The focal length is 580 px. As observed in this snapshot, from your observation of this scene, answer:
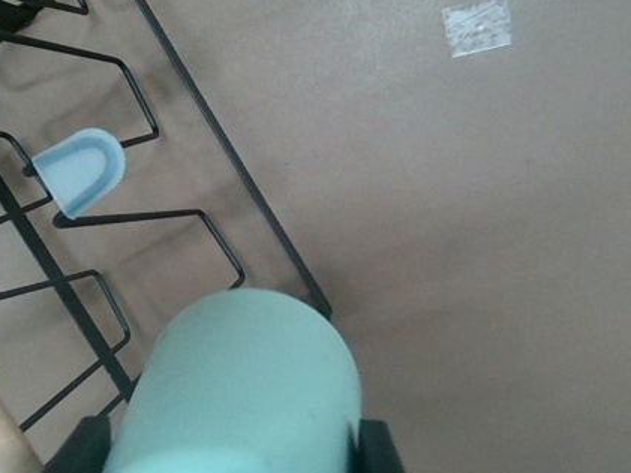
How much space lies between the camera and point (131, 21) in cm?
30.0

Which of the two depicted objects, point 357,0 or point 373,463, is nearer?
point 373,463

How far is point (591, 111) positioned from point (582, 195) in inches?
1.60

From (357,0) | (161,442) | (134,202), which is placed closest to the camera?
(161,442)

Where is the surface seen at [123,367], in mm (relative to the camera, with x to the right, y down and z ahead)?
(-114, 78, 338)

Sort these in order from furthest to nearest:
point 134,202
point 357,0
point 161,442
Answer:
point 134,202 > point 357,0 > point 161,442

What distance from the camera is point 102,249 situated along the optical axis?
32.6cm

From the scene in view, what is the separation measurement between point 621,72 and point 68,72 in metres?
0.28

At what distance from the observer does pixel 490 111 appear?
29.2cm

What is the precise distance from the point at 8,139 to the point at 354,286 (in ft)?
0.69

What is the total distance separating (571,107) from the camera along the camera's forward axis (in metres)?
0.29

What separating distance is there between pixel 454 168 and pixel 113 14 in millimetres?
196

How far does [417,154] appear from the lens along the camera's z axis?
0.983ft

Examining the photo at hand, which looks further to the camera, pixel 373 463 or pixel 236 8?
pixel 236 8

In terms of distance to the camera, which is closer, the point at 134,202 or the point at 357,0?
the point at 357,0

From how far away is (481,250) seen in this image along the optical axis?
30.5 centimetres

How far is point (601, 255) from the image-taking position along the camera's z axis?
30.0cm

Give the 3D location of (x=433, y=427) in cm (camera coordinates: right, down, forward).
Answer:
(6.5, 10.6, 32.6)

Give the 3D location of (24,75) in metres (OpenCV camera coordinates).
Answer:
(-0.162, -0.090, 0.311)

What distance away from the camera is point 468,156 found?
29.7 cm

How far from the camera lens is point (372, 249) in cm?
31.1

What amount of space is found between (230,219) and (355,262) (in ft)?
0.24

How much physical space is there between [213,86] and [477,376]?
0.688 feet
